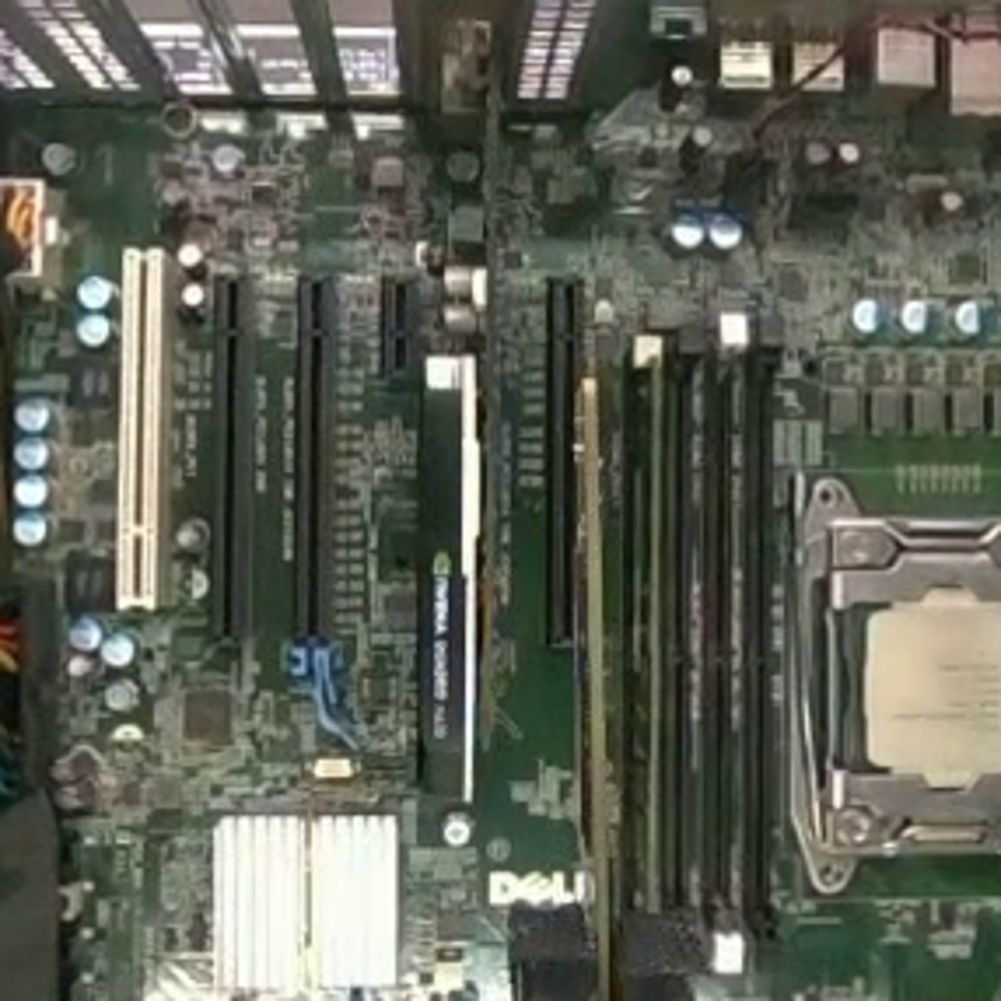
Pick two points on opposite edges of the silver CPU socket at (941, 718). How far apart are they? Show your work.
True span ≈ 8.2 cm
Edges: (939, 521), (944, 853)
Span in the image = √((944 − 939)² + (853 − 521)²) = 332 px
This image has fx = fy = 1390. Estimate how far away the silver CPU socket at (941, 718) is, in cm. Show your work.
Depth = focal length × true span / span in the image = 1390 × 8.2 / 332 = 34.3 cm
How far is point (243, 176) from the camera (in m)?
0.344
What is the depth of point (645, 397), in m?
0.343
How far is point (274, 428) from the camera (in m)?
0.342
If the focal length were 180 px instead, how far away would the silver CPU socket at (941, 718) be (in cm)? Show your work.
Depth = focal length × true span / span in the image = 180 × 8.2 / 332 = 4.4 cm
